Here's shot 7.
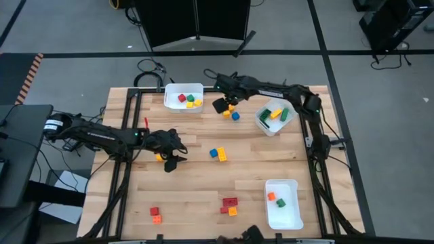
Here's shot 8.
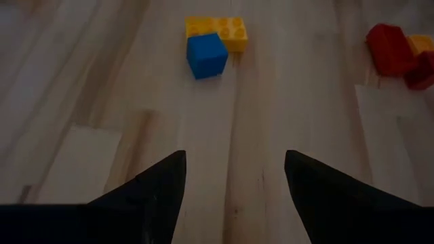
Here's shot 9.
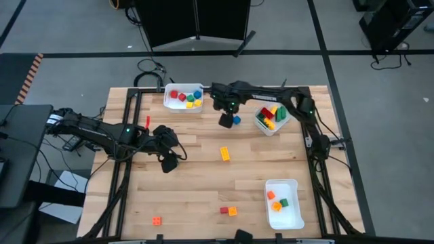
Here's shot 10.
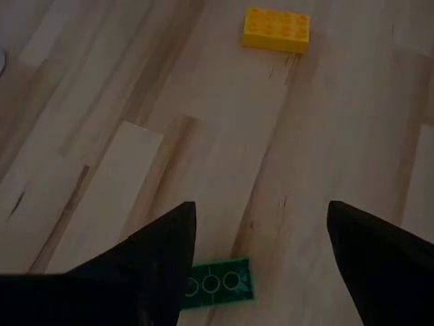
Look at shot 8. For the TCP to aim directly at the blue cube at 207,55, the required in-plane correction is 2.1 centimetres to the left and 4.6 centimetres up.
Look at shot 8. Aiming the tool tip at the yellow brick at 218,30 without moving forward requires 1.1 centimetres to the left and 6.9 centimetres up.
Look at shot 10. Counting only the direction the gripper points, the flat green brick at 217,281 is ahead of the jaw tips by 8.2 centimetres.
